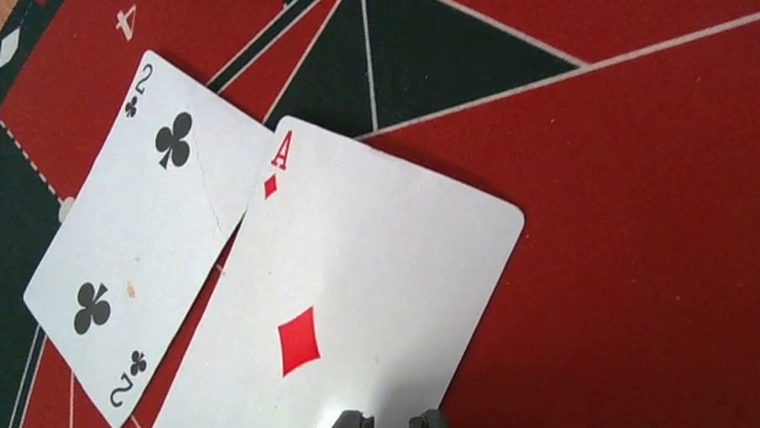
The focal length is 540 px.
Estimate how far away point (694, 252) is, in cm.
8.2
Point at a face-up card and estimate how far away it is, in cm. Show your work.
Location: (161, 202)
Edges: (74, 372), (213, 94)
Size in pixels = sqrt((213 - 74)^2 + (372 - 94)^2) = 311 px
True size: about 8.5 cm
Depth = focal length * true size / size in pixels = 540 * 8.5 / 311 = 14.8 cm
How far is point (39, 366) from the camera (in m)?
0.157
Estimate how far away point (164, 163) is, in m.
0.142
